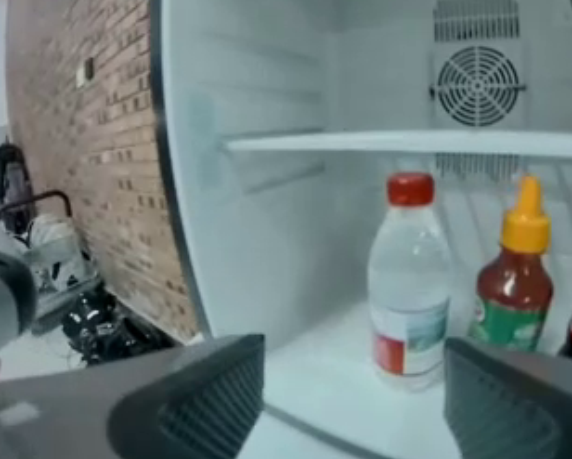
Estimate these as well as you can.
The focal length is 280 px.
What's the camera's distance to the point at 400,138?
About 13 centimeters from the camera.
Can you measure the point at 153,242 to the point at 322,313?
104 centimeters or so.
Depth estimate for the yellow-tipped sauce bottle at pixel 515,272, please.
The camera is 14 centimeters from the yellow-tipped sauce bottle at pixel 515,272.
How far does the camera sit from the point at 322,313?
That's 33 centimeters.
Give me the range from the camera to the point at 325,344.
Estimated at 28 centimeters.
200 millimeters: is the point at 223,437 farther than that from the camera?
No
